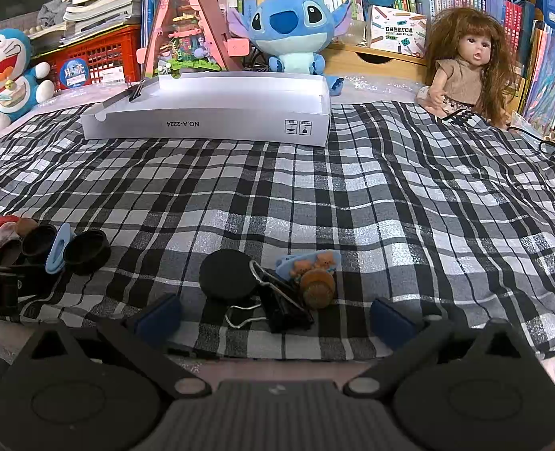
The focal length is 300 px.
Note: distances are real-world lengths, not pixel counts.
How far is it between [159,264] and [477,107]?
56.4 cm

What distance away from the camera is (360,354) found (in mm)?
129

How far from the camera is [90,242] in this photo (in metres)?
0.17

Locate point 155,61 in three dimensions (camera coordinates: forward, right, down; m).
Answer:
(0.463, -0.227, -0.307)

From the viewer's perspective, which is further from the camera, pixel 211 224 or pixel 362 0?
pixel 362 0

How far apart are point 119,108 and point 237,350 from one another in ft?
1.30

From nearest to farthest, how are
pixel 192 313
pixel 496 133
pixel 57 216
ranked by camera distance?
pixel 192 313
pixel 57 216
pixel 496 133

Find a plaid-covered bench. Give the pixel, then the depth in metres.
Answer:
[361,197], 0.230 metres

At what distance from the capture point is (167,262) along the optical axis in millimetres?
172

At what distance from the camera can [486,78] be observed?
399 millimetres

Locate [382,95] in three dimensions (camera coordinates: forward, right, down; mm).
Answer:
(488, 192, -239)

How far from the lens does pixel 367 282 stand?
0.17 m

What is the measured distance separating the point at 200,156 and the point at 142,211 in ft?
0.30

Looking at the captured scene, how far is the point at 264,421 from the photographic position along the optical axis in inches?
1.81

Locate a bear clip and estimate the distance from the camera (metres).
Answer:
(308,263), 0.166 metres

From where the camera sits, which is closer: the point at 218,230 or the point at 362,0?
the point at 218,230

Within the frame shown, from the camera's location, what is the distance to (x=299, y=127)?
27.9 cm

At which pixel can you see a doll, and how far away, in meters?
(465, 61), 0.400 meters

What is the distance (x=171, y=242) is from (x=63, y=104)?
568 millimetres

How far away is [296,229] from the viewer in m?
0.20
